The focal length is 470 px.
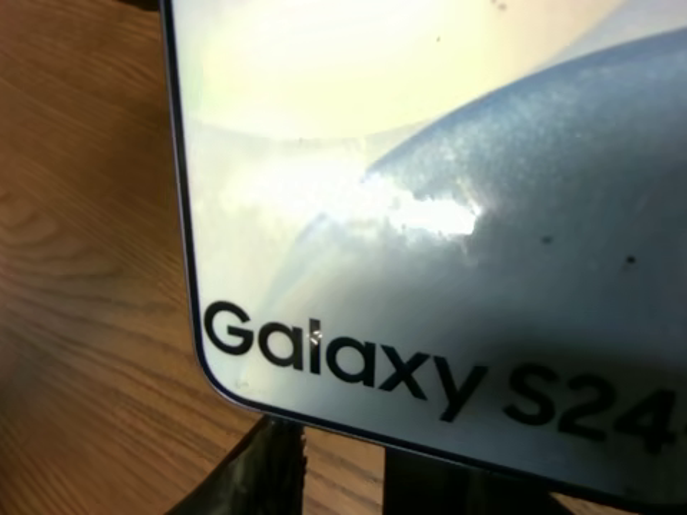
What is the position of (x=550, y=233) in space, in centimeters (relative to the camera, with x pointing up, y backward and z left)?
(0.2, -4.7, -2.2)

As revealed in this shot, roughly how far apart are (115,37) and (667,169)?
34.7 cm

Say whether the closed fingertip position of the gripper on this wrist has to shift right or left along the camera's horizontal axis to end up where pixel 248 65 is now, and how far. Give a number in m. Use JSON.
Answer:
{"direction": "left", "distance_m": 0.019}

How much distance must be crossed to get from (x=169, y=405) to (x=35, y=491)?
0.119 meters

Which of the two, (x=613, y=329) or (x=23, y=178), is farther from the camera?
(x=23, y=178)

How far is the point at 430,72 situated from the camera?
48 millimetres

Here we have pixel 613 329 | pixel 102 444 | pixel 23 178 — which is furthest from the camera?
pixel 23 178

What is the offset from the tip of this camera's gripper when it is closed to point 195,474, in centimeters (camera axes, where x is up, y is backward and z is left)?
(-7.0, -13.5, 7.9)

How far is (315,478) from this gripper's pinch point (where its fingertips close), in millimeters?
121

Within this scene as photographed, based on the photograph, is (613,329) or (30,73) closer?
(613,329)

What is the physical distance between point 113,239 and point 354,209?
263 mm

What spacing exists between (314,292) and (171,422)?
0.213 m

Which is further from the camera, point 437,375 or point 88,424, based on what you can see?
point 88,424

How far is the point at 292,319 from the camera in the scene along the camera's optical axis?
6.3cm

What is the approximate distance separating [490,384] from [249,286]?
3.4 centimetres

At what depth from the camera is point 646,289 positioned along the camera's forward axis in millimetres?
45

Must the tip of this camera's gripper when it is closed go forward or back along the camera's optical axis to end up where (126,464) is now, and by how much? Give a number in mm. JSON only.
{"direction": "forward", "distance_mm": 158}

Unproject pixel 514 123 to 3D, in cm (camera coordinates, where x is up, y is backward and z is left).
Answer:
(1.4, -4.6, -1.7)

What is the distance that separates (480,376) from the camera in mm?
55

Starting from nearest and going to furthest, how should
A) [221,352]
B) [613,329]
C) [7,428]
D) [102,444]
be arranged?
[613,329]
[221,352]
[102,444]
[7,428]

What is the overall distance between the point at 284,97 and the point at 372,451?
0.541 feet

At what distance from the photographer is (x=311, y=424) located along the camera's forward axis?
68mm

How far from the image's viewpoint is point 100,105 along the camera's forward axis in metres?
0.305

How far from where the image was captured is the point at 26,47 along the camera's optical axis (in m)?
0.359

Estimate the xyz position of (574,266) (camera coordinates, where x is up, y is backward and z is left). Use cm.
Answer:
(-0.1, -4.7, -2.5)

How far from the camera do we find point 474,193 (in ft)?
0.162

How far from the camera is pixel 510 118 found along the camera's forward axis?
4.6 cm
